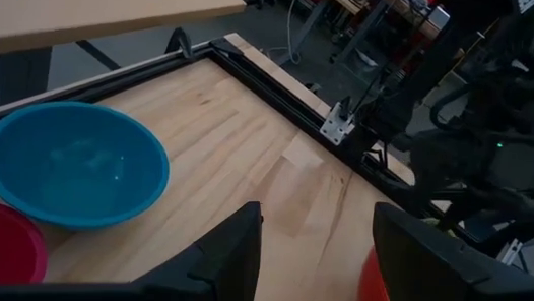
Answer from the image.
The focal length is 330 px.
Can you tell me the distance from the gripper's fingers to the blue bowl seen at 74,161?
Around 35.3 cm.

